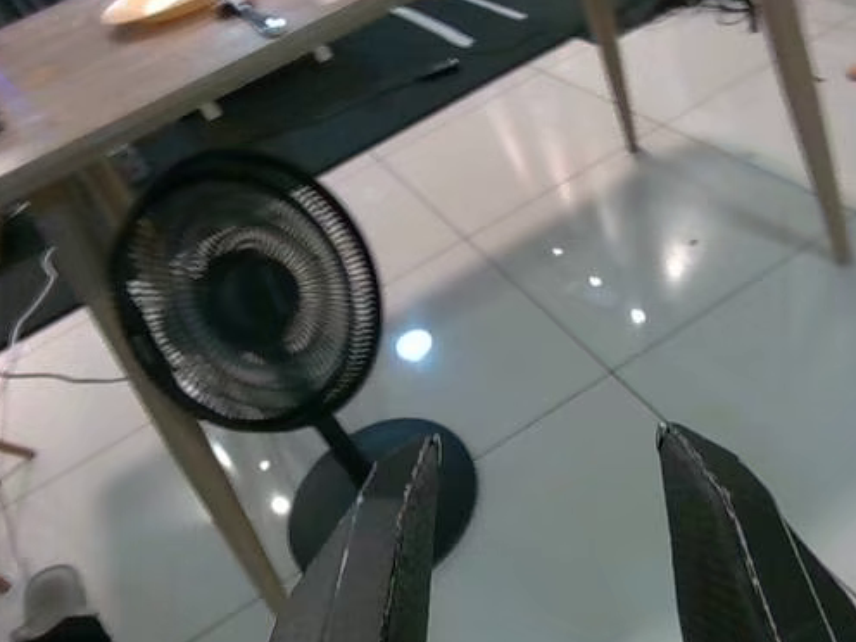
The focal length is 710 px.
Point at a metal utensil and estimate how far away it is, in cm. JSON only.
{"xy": [254, 14], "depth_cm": 64.9}
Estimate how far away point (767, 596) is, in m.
0.071
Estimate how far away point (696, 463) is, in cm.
9.6
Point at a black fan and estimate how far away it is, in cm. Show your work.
Position in the image: (245, 294)
Endpoints: (198, 416), (380, 326)
Apparent span = sqrt((380 - 198)**2 + (416 - 326)**2) = 203 px
True span ~ 23.3 cm
Depth = focal length * true span / apparent span = 710 * 23.3 / 203 = 81.5 cm
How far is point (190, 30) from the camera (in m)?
0.696
